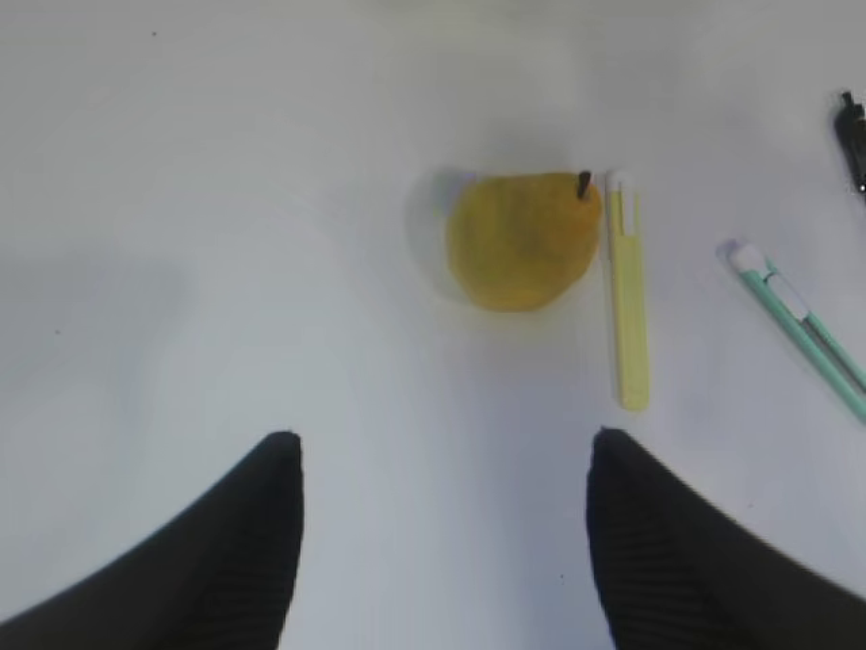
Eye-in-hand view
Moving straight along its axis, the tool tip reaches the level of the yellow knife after 24 cm.
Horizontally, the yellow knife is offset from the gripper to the right.
